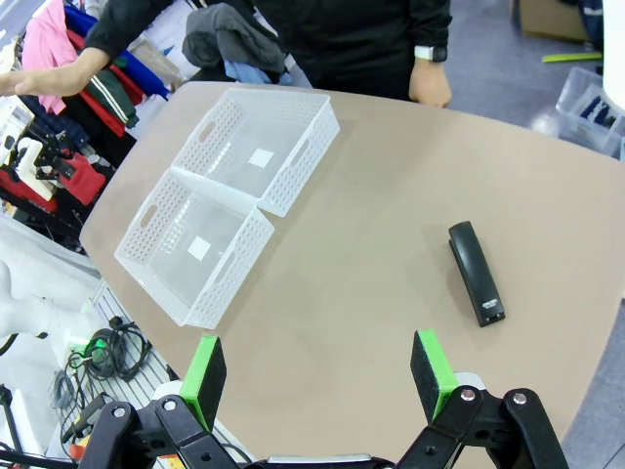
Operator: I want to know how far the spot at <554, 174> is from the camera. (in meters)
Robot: I'd estimate 0.398 m.
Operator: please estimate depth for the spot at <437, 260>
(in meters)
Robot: Approximately 0.432 m.
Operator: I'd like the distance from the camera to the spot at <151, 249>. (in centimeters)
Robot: I'd estimate 69.1 cm.
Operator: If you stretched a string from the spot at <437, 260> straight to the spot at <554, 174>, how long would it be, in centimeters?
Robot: ~20.8 cm
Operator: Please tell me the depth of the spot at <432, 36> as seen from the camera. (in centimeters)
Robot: 57.5 cm from the camera.
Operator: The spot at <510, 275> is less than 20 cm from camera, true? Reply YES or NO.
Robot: NO
